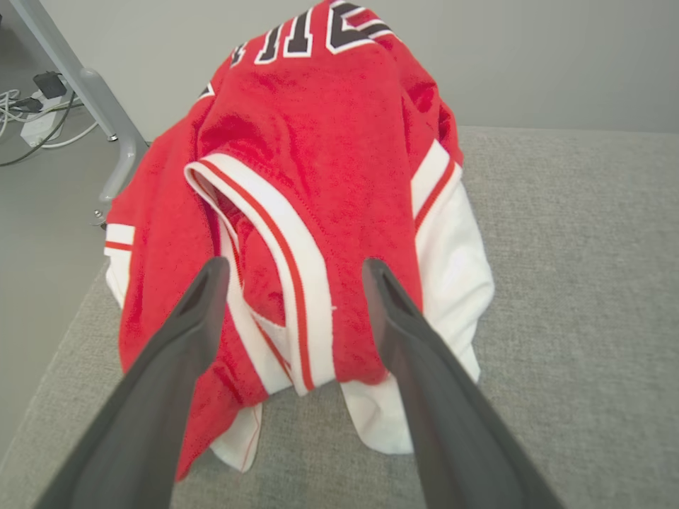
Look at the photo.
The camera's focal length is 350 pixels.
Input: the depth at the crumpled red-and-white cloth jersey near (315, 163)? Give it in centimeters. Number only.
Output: 16.2
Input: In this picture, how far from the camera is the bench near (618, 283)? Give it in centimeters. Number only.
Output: 17.2
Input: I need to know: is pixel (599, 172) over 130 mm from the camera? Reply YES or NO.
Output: YES
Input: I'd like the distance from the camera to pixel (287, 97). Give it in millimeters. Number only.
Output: 174
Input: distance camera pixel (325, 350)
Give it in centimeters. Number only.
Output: 13.2
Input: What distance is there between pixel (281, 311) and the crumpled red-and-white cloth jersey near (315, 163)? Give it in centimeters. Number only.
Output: 7.1
